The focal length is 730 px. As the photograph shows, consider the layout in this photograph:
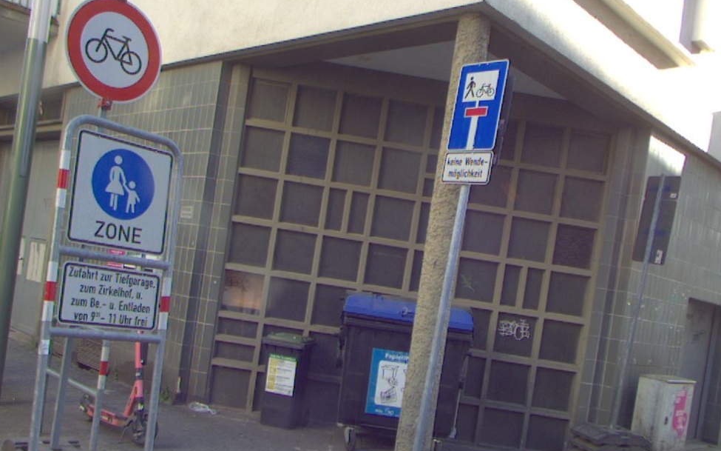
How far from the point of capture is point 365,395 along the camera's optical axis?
21.9 feet

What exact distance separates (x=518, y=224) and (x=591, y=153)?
1076 millimetres

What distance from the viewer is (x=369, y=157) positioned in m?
8.03

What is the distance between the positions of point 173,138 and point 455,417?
440 centimetres

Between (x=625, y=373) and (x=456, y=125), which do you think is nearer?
(x=456, y=125)

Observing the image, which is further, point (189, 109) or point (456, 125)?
point (189, 109)

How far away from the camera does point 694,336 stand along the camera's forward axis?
10.3 m

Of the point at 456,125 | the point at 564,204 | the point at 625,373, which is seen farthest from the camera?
the point at 564,204

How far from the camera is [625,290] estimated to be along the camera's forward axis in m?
7.88

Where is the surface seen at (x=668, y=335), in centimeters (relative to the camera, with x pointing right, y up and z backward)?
(366, -126, -869)

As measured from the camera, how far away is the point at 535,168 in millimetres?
7962

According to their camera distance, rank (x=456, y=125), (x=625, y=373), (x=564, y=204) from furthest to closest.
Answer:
(x=564, y=204)
(x=625, y=373)
(x=456, y=125)

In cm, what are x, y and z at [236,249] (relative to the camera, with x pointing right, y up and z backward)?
(-136, -25, -793)

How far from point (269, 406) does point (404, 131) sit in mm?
3164

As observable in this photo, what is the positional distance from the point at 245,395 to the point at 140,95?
4.14m

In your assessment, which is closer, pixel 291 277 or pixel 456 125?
pixel 456 125

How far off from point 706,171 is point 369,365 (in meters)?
5.20

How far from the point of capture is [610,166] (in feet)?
26.2

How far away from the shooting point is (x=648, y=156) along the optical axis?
314 inches

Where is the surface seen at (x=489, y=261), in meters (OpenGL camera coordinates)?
(1.40, -0.38, -7.90)

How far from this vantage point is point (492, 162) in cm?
513

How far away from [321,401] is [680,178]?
15.8ft

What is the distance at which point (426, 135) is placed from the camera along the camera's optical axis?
8.01m
